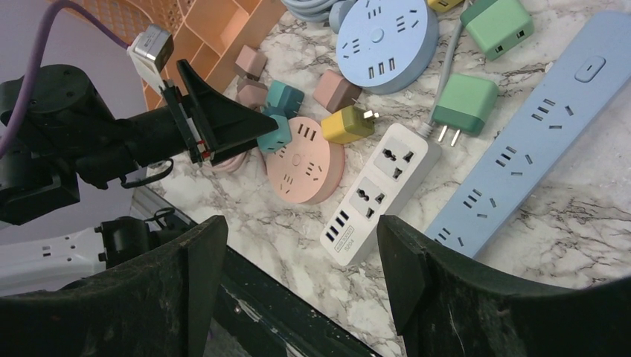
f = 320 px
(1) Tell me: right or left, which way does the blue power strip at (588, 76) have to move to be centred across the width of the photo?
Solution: Left
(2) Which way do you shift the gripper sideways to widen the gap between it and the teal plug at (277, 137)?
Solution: Right
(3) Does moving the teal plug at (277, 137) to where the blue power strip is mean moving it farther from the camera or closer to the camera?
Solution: Closer
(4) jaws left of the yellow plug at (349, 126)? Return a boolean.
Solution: True
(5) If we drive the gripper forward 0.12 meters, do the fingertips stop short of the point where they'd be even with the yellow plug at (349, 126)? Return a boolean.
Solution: True
